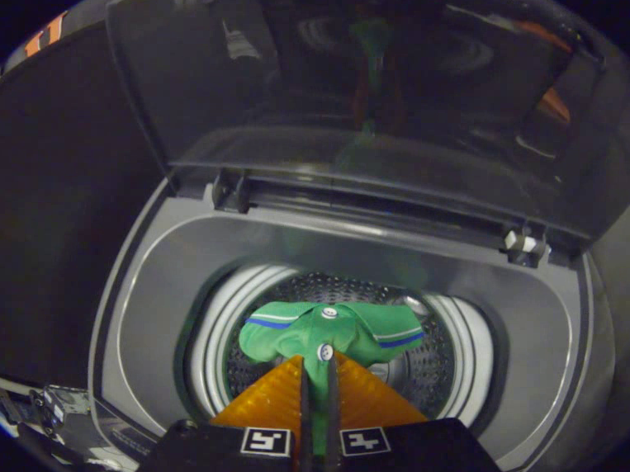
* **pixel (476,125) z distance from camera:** 12.5 centimeters
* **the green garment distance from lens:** 14.0 centimeters
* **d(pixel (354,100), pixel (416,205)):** 9.9 centimeters
